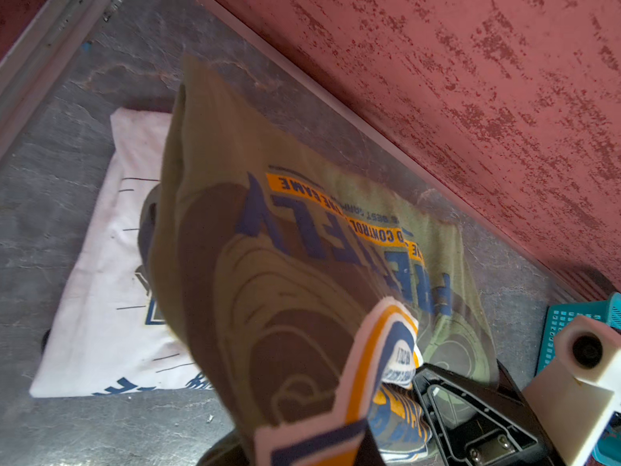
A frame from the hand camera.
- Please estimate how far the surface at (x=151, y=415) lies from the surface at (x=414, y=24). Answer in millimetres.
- Around 430 mm
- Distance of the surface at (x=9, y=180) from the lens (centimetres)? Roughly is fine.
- Around 22 cm
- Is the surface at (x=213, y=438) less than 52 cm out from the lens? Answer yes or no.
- Yes
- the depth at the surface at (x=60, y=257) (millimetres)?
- Around 236 mm
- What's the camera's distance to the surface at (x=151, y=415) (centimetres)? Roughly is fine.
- Around 26 cm
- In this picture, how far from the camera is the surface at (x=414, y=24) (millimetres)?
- Around 254 mm
